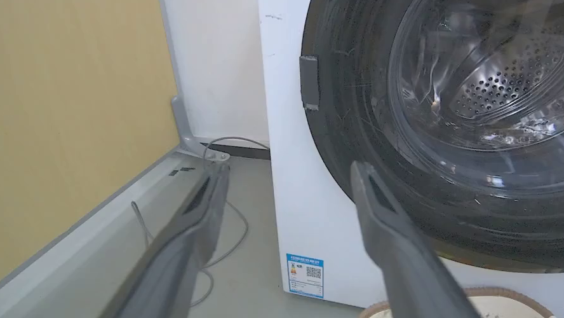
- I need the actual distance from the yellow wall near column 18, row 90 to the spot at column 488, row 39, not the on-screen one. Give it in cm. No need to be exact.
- Estimated: 81 cm.
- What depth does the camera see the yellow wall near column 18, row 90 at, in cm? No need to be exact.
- Roughly 62 cm.
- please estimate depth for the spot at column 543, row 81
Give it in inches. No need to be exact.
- I'd estimate 14 in.
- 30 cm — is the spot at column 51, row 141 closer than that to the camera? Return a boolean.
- false
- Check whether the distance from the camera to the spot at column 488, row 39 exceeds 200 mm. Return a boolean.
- true
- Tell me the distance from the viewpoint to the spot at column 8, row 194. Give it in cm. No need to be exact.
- Somewhere near 63 cm.
